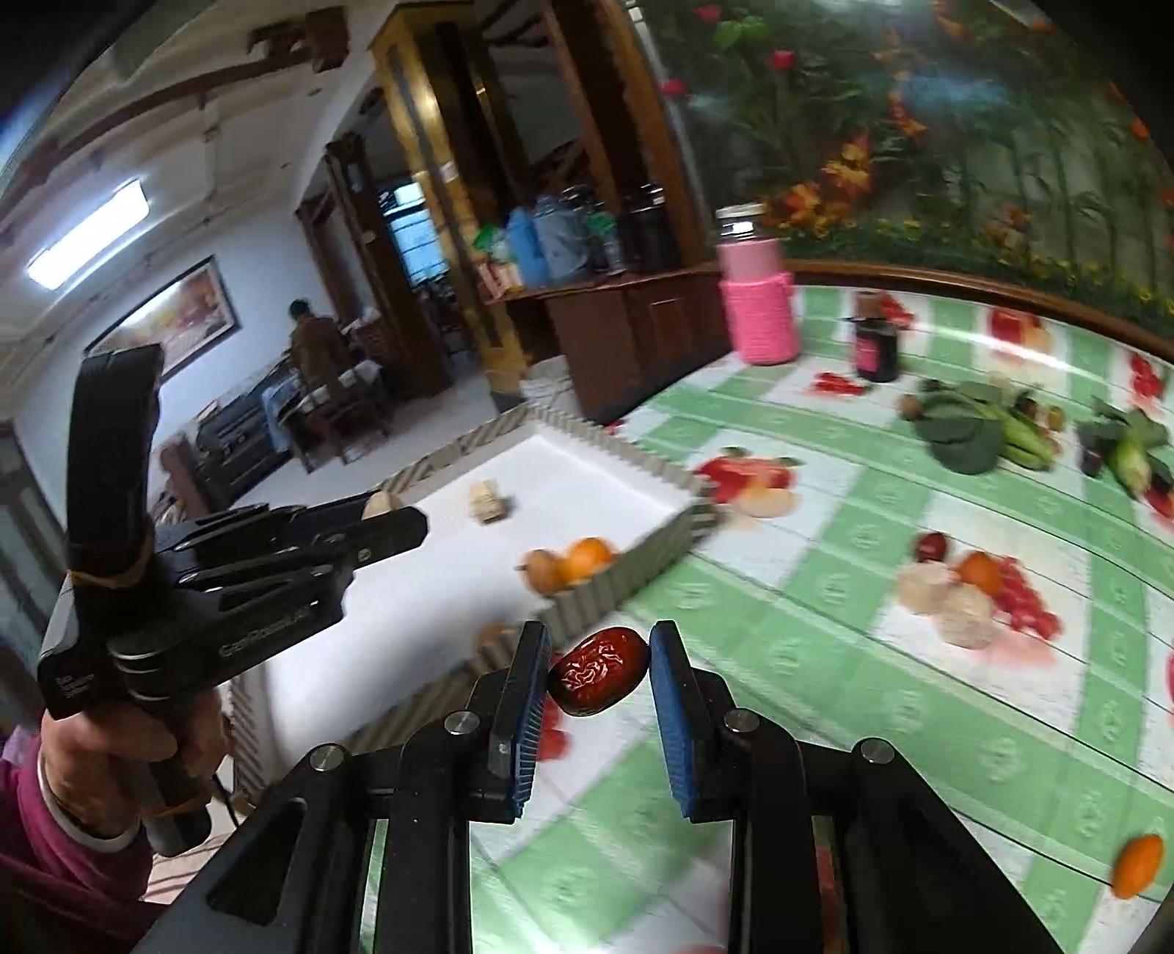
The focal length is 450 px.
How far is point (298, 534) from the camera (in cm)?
17.7
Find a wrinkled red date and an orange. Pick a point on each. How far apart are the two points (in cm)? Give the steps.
Wrinkled red date: at (605, 667), depth ≈ 11.2 cm
Orange: at (588, 555), depth ≈ 25.4 cm
Difference across the image ≈ 1.9 cm
Depth difference = 25.4 - 11.2 = 14.2 cm
Straight-line distance = sqrt(difference across the image^2 + depth difference^2) = sqrt(1.9^2 + 14.2^2) = 14.3 cm
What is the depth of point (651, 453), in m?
0.31
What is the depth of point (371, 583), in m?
0.33
